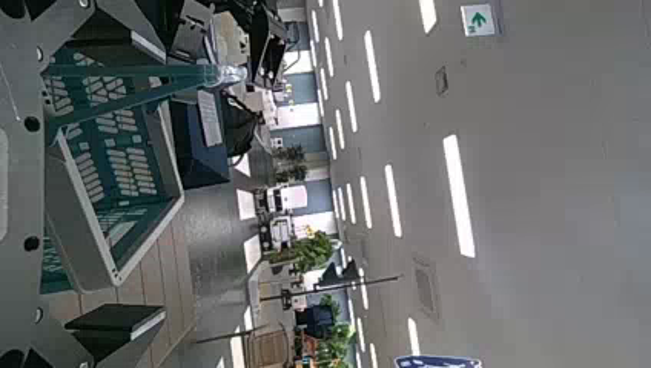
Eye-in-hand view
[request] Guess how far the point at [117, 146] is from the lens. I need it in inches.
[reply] 15.9in or so.
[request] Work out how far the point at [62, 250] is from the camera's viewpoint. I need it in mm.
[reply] It's roughly 231mm from the lens.
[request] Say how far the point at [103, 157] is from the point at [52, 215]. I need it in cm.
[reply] roughly 20.5cm
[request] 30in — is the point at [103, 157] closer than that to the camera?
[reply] Yes.
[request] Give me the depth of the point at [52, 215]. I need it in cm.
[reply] The camera is 22.4cm from the point at [52, 215].
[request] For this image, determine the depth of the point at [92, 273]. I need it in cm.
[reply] 24.0cm.
